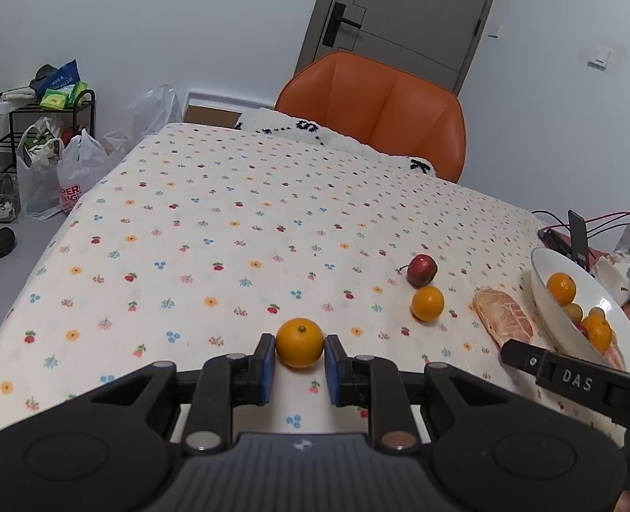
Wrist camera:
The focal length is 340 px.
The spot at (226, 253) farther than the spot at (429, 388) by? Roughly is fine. 5 inches farther.
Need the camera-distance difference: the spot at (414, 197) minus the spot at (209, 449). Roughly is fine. 15 inches behind.
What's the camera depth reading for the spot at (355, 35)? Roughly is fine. Roughly 54 inches from the viewpoint.
